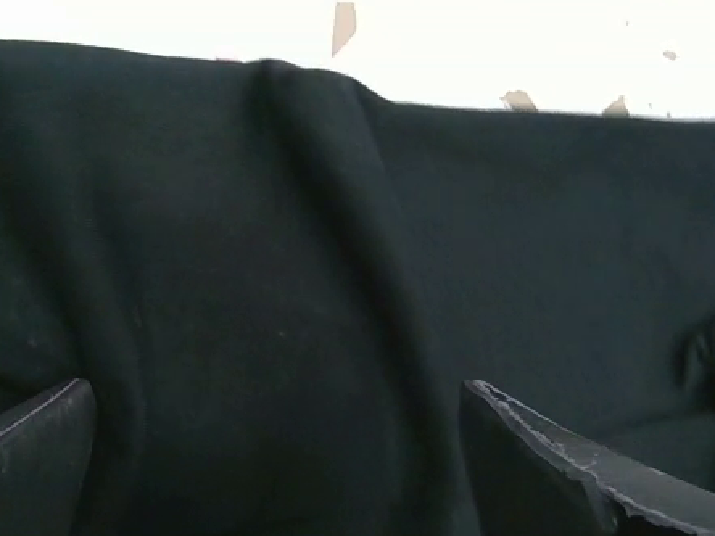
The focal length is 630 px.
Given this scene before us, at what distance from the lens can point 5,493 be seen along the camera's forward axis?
9.8 cm

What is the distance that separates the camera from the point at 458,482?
0.598ft

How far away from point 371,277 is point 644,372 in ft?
0.431

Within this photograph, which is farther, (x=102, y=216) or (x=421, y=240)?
(x=421, y=240)

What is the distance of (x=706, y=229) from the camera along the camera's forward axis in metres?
0.289

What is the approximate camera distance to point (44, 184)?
141 mm

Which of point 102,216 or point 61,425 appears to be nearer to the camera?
point 61,425

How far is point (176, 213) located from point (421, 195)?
8.4 centimetres

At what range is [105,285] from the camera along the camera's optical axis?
0.473 feet

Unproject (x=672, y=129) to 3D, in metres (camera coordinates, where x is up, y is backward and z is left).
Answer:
(0.062, -0.295, -0.141)

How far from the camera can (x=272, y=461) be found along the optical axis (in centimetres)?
15.8

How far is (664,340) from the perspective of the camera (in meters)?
0.259

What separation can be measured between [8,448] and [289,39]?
14.7 centimetres

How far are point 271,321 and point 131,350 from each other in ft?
0.125

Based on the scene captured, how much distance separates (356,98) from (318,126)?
0.95 inches

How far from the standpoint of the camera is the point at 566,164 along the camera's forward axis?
0.251 m

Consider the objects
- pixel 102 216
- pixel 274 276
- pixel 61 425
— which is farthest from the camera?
pixel 274 276

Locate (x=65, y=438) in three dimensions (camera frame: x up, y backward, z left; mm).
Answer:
(-35, -124, 61)

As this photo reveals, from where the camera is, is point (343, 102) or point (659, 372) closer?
point (343, 102)

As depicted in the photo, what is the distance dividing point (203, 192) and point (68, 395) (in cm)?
6.3

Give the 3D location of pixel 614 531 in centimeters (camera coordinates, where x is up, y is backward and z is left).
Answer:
(-3.2, -7.8, -3.1)

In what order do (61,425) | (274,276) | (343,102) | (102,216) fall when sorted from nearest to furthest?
(61,425)
(102,216)
(274,276)
(343,102)

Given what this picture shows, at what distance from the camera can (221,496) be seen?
0.152 m
